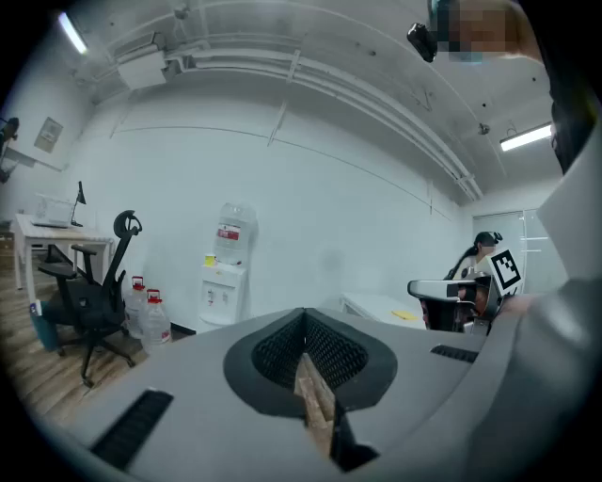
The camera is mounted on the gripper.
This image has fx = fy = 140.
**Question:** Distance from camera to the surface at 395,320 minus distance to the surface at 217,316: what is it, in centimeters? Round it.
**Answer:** around -16 cm

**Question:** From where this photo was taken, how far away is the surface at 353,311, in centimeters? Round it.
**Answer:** around 109 cm

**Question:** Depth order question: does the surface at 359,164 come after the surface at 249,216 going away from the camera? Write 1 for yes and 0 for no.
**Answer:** 1

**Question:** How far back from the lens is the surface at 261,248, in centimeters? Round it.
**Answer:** around 125 cm

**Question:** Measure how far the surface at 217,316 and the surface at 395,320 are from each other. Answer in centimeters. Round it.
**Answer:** around 124 cm

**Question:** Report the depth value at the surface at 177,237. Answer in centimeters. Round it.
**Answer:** around 107 cm

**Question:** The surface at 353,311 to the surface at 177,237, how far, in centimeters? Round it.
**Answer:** around 171 cm

